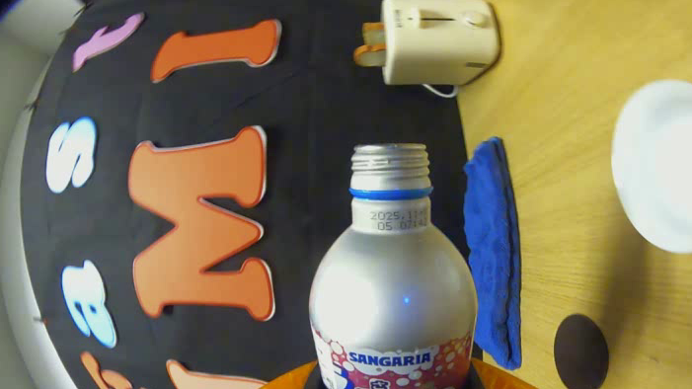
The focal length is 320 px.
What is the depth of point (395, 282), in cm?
9.0
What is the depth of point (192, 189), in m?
0.461
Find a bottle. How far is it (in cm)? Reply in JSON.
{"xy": [393, 284], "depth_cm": 9.0}
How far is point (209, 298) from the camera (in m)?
0.470
